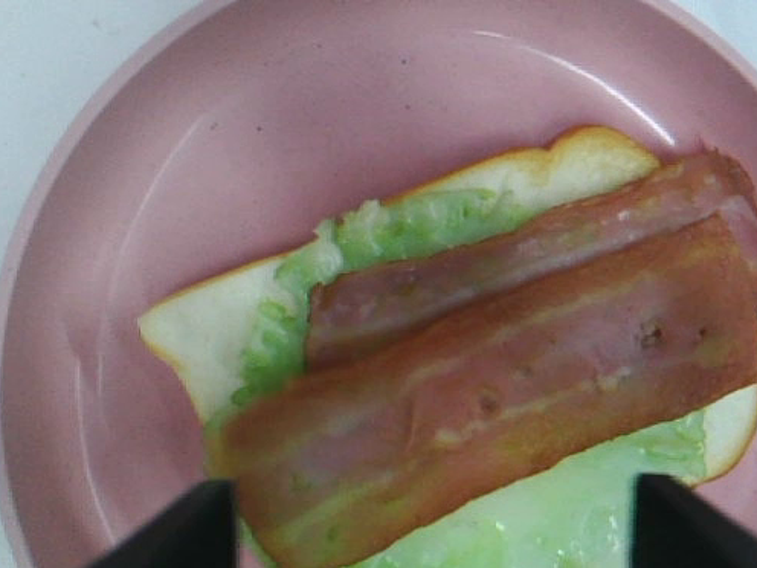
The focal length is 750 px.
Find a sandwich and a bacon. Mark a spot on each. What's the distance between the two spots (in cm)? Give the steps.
Sandwich: pixel (437, 390), depth ≈ 16.7 cm
Bacon: pixel (609, 347), depth ≈ 17.4 cm
Offset across the image ≈ 4.1 cm
Depth offset = 17.4 - 16.7 = 0.7 cm
Straight-line distance = sqrt(offset across the image^2 + depth offset^2) = sqrt(4.1^2 + 0.7^2) = 4.2 cm
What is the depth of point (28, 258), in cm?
16.3
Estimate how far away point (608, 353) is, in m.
0.174
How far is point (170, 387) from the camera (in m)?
0.187
